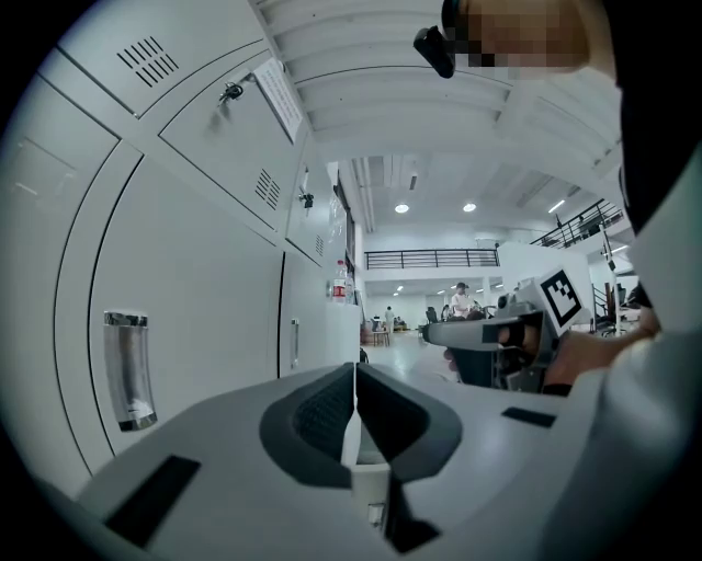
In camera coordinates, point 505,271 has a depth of 16.5 ft.
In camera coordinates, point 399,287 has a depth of 19.3 ft.
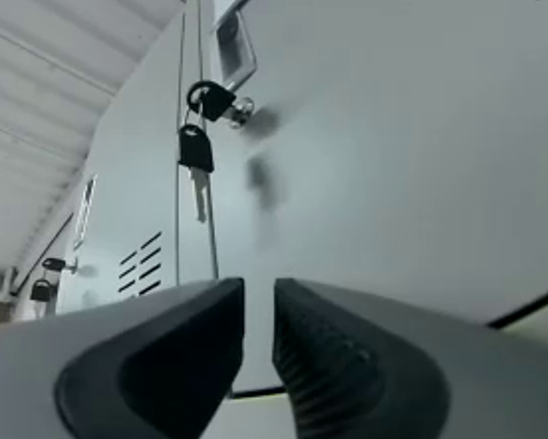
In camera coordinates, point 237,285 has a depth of 0.4 ft.
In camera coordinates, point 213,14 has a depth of 0.8 ft.
